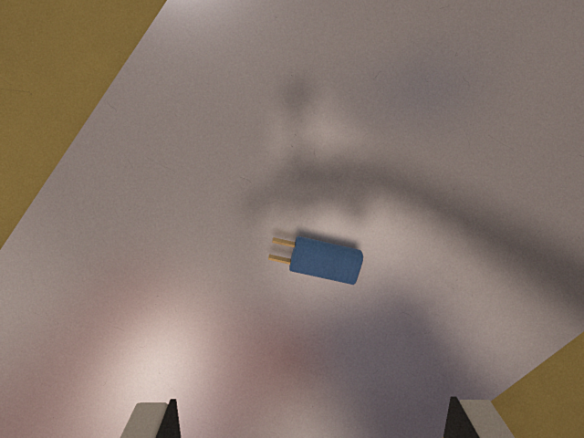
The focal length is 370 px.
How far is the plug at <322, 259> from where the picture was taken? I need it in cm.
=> Maybe 24.0 cm.
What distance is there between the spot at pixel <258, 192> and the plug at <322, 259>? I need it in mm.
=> I get 61 mm.
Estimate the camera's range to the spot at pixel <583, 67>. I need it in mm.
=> 216 mm or so.
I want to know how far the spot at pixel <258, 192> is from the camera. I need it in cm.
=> 24.2 cm.
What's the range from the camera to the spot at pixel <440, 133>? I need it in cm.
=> Around 22.9 cm.
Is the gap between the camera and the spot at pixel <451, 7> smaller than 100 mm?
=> No.
